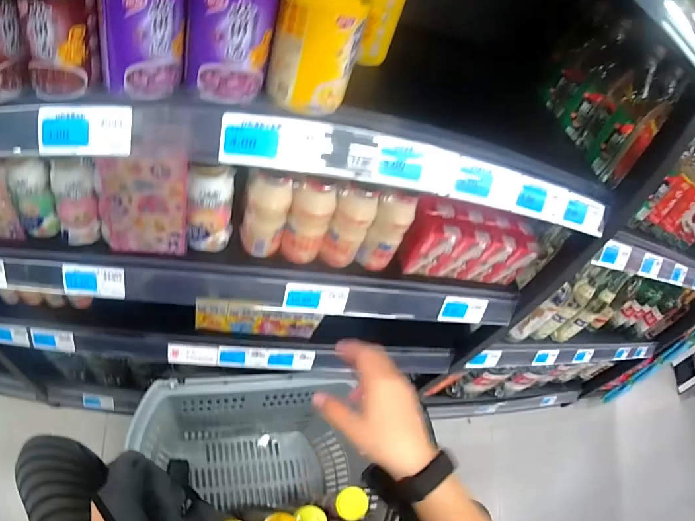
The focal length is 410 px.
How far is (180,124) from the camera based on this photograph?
0.992 ft

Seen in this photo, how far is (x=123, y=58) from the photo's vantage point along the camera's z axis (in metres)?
0.232

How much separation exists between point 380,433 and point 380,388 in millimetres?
41

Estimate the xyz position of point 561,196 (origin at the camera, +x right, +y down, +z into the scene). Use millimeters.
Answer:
(239, -71, 397)

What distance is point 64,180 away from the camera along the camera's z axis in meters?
0.334

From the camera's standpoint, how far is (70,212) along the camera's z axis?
36.5cm

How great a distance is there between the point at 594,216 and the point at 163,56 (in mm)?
476

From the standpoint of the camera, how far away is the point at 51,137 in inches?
9.64

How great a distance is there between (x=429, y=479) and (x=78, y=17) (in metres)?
0.458

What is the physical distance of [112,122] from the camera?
0.849 ft

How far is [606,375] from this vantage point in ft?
4.193

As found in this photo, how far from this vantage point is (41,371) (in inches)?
27.04

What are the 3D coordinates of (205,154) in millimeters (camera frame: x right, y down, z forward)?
(-125, -98, 343)

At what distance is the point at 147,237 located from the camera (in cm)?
41.8

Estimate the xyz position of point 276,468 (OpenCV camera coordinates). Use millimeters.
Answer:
(-153, 511, 898)
